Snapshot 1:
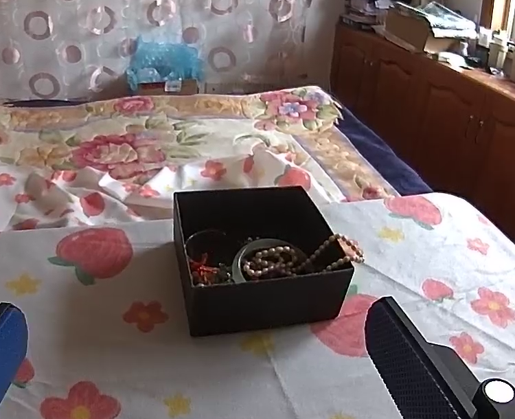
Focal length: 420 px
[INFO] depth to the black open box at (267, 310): 1 ft
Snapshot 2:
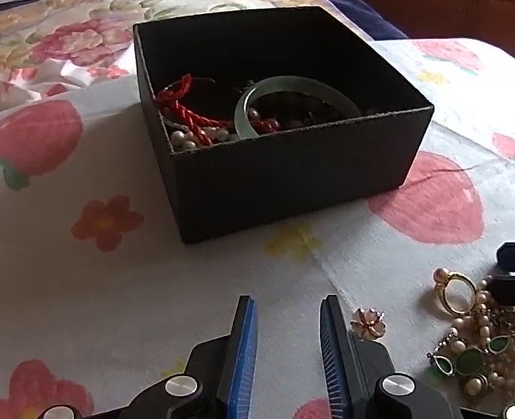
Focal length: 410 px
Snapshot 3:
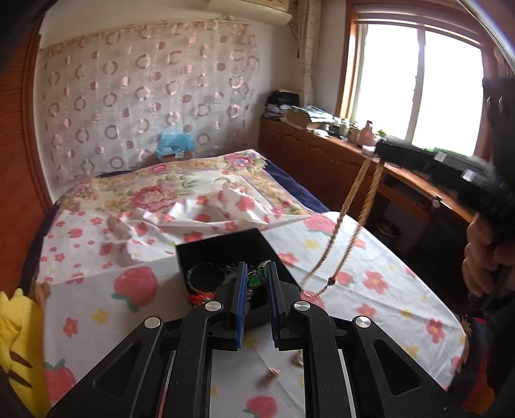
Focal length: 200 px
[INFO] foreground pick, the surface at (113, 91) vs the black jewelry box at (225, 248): the black jewelry box at (225, 248)
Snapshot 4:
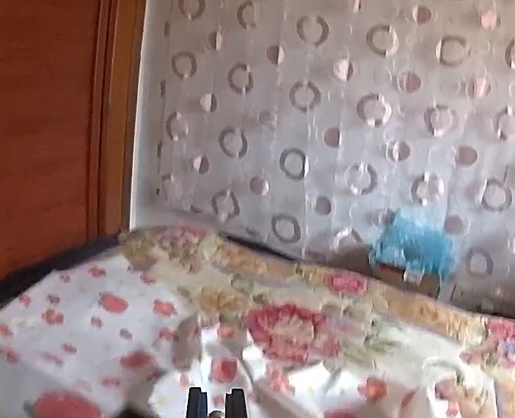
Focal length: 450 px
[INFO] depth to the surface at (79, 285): 3 ft
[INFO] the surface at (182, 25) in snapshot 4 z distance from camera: 7 ft
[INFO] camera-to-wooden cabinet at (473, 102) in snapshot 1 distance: 5 ft
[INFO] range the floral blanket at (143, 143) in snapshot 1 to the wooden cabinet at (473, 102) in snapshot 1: 4 ft
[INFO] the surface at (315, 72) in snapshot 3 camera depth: 5 ft
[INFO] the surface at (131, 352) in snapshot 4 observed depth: 3 ft
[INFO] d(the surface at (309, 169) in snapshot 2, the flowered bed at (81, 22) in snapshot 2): 3 ft
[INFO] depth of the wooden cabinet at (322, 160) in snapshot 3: 5 ft
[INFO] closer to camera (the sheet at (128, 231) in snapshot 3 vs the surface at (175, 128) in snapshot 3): the sheet at (128, 231) in snapshot 3
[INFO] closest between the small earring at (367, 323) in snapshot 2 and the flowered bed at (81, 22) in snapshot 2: the small earring
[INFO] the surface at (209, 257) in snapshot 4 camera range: 5 ft
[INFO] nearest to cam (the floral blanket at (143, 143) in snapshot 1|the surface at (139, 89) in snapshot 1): the floral blanket at (143, 143) in snapshot 1
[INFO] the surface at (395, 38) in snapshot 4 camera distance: 6 ft
